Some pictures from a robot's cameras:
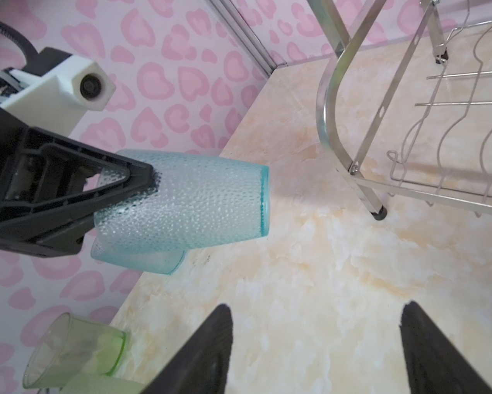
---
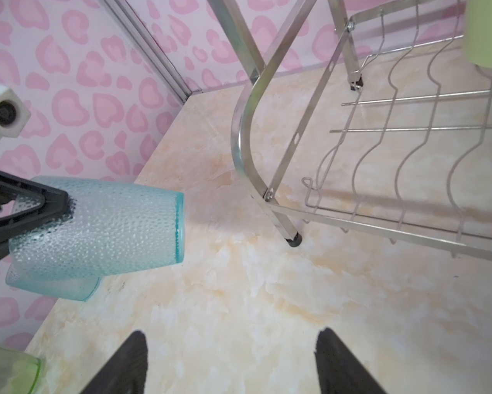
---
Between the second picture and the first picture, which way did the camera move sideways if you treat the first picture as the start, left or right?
right

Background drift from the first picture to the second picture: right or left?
left

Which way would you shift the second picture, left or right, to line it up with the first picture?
right

